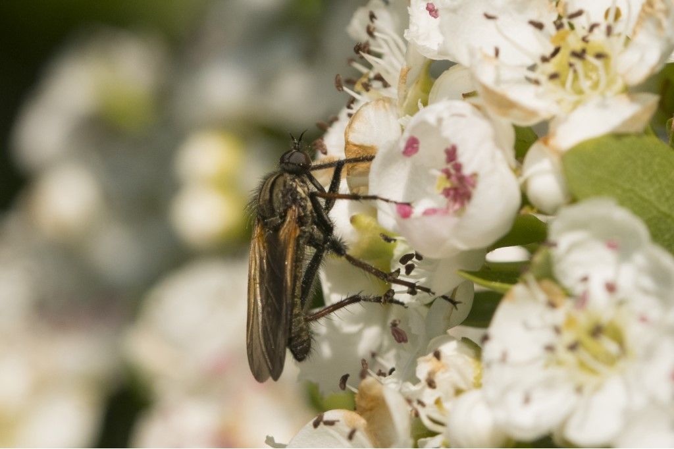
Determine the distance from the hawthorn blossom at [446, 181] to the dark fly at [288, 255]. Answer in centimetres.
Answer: 1.8
